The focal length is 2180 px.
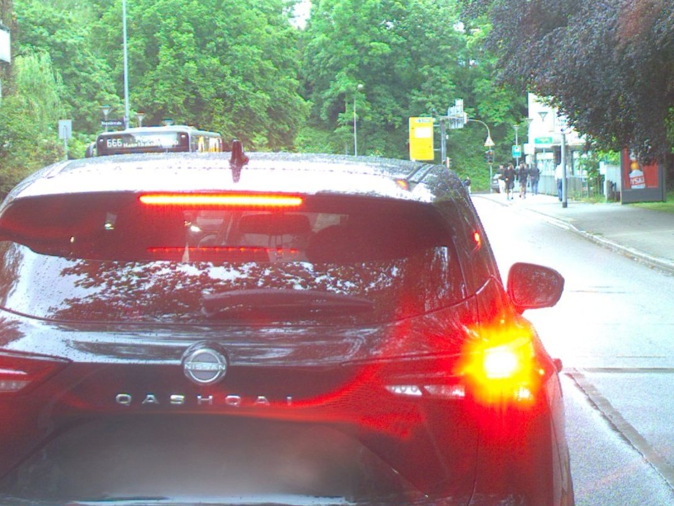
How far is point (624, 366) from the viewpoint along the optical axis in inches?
722

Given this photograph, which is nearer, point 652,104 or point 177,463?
point 177,463

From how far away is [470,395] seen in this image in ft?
17.1

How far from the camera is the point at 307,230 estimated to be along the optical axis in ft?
16.9

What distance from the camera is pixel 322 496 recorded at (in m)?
5.13

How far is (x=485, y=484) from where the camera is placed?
506 cm

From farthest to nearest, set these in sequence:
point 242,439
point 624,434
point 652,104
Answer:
point 652,104 → point 624,434 → point 242,439

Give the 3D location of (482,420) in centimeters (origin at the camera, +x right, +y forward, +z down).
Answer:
(35, 519, 40)

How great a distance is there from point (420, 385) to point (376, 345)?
0.14m

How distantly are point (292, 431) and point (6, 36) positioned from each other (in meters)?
61.8

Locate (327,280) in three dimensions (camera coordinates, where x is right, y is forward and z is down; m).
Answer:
(-0.02, 5.21, 0.06)

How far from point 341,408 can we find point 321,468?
15 centimetres

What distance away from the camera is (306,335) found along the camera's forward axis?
5129mm

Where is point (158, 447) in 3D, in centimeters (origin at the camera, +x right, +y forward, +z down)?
(-42, 515, 45)

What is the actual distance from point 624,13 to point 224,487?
163ft

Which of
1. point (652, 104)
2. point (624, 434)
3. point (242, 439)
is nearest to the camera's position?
point (242, 439)

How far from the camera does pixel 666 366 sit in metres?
18.2

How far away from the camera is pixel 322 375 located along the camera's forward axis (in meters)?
5.08

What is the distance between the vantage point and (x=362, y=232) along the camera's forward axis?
5310 mm

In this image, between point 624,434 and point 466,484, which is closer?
point 466,484

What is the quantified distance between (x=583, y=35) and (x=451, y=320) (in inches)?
2030

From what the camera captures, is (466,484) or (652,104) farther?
(652,104)

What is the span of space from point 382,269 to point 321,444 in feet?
1.73
